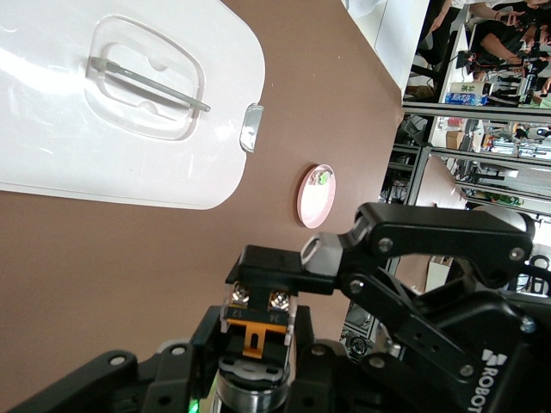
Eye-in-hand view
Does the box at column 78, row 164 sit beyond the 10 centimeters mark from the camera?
yes
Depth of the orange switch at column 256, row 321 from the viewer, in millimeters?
I'd say 127 millimeters.
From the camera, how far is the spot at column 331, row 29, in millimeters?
Approximately 806 millimeters.
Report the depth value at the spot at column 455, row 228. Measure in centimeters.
The spot at column 455, row 228 sits about 12.6 centimeters away.
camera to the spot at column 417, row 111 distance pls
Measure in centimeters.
I'd estimate 142.6 centimeters.
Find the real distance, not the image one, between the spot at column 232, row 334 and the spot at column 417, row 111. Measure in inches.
The distance is about 59.3 inches.
